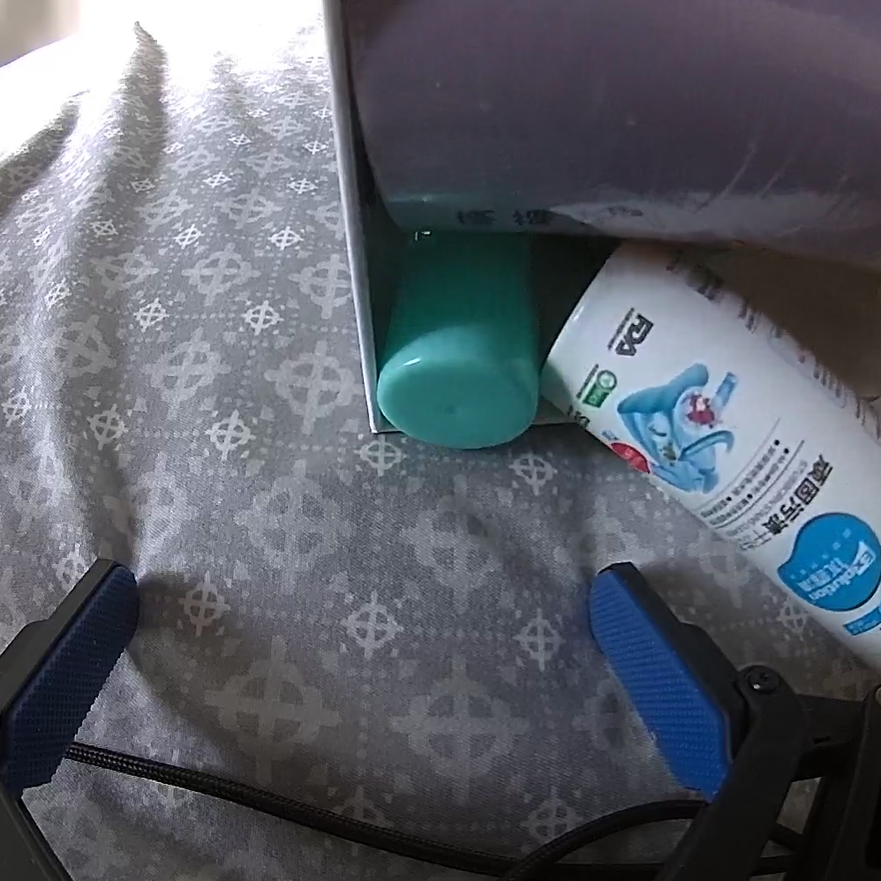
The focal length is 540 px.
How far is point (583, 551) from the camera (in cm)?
10.7
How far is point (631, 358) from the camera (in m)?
0.089
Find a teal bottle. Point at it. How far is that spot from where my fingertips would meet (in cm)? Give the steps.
Where the fingertips would meet: pixel (360, 552), depth ≈ 13.1 cm
Teal bottle: pixel (458, 361), depth ≈ 9.4 cm
Ahead = object depth − fingertip depth = 9.4 − 13.1 = -3.7 cm
Right of the fingertips ≈ 1.7 cm
Down from the fingertips ≈ -4.4 cm
Straight-line distance = √(ahead² + right² + down²) = √((-3.7)² + 1.7² + (-4.4)²) = 6.0 cm
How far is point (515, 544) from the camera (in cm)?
10.9
